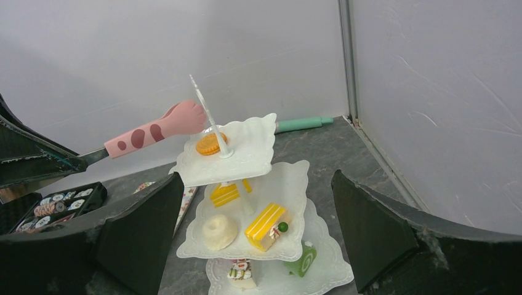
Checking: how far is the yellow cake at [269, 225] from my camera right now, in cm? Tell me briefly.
The yellow cake at [269, 225] appears at a camera distance of 37.3 centimeters.

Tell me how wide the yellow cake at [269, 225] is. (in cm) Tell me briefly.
In reality, the yellow cake at [269, 225] is 4.0 centimeters wide.

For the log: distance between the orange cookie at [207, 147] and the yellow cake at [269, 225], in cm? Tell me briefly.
distance from the orange cookie at [207, 147] to the yellow cake at [269, 225] is roughly 14.3 centimeters

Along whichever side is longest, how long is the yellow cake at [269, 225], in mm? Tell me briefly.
The overall length of the yellow cake at [269, 225] works out to 68 millimeters.

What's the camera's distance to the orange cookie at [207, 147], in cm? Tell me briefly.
The orange cookie at [207, 147] has a depth from the camera of 39.1 centimeters.

